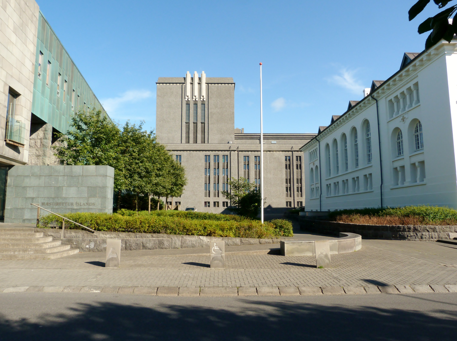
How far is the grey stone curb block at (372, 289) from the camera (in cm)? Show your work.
Edges: (363, 286), (380, 292)
Actual span ≈ 39.9 cm
Apparent span = sqrt((380 - 363)^2 + (292 - 286)^2) = 18 px
Focal length ≈ 330 px
Distance = focal length * actual span / apparent span = 330 * 39.9 / 18 = 731.5 cm
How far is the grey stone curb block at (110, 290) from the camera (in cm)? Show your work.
Edges: (102, 290), (118, 290)
Actual span ≈ 35.7 cm
Apparent span = 118 - 102 = 16 px
Distance = focal length * actual span / apparent span = 330 * 35.7 / 16 = 736.3 cm
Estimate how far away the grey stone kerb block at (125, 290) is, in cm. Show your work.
Edges: (118, 290), (133, 290)
Actual span ≈ 34.1 cm
Apparent span = 133 - 118 = 15 px
Distance = focal length * actual span / apparent span = 330 * 34.1 / 15 = 750.2 cm
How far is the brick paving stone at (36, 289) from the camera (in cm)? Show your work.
Edges: (27, 289), (42, 288)
Actual span ≈ 34.4 cm
Apparent span = sqrt((42 - 27)^2 + (289 - 288)^2) = 15 px
Distance = focal length * actual span / apparent span = 330 * 34.4 / 15 = 756.8 cm
